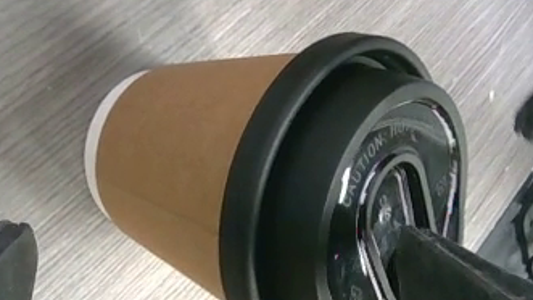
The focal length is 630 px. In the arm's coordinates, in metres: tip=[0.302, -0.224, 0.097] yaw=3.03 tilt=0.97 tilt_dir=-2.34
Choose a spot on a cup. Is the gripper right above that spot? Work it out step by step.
Cup: at (187, 175)
Spot straight below the gripper: (214, 237)
Offset right in the image ≈ 0.001 m
Offset up in the image ≈ 0.013 m
Image right, in the arm's axes = (cos(yaw), sin(yaw)) = (cos(3.03), sin(3.03)) = (-0.994, 0.111)
Image up, in the arm's axes = (-sin(yaw), cos(yaw)) = (-0.111, -0.994)
Move = offset right × image right + offset up × image up = 0.001 × (-0.994, 0.111) + 0.013 × (-0.111, -0.994) = (-0.002, -0.013) m
Target = tip + move = (0.302, -0.224) + (-0.002, -0.013) = (0.300, -0.237) m
Distance to move = √((-0.002)² + (-0.013)²) = 0.013 m
Lined up (within 0.02 m)? 0.013 < 0.02, so yes
